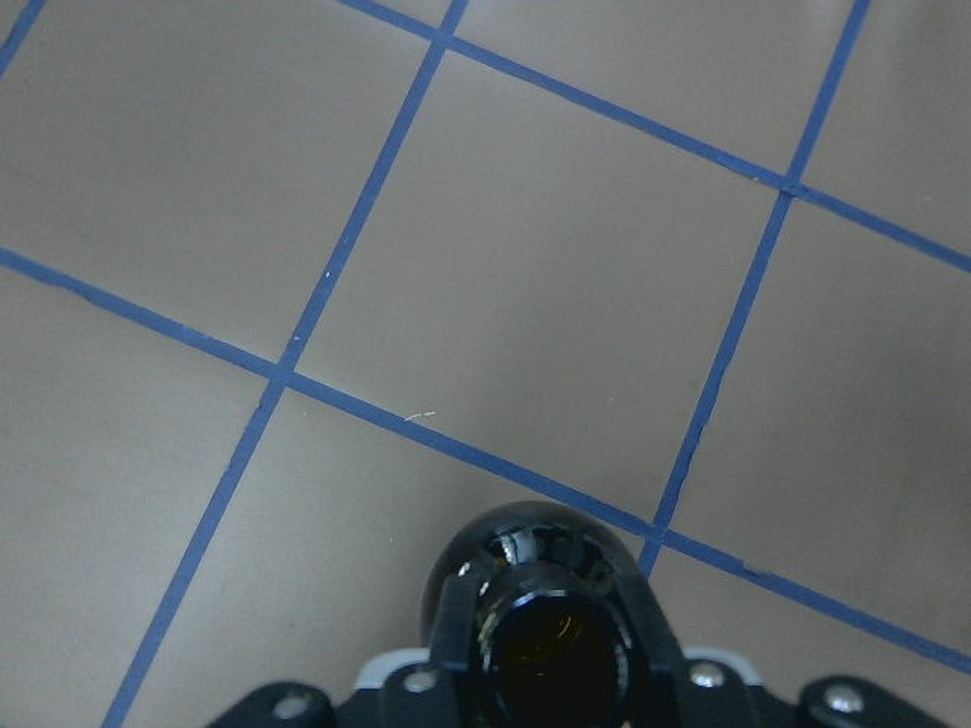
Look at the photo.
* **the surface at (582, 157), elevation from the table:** 0.0 cm
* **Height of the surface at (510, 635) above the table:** 26.7 cm
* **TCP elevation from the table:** 25.1 cm
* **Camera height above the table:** 41.7 cm
